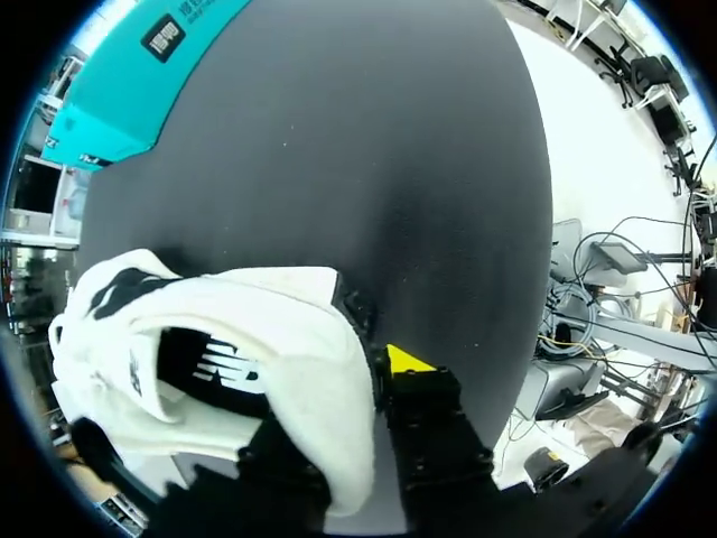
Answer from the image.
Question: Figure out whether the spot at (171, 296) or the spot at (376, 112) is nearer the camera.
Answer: spot at (171, 296)

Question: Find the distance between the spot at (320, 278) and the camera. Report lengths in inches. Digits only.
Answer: 5.1

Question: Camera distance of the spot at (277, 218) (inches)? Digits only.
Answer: 6.2

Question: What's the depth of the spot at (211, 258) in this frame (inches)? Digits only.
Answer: 6.4

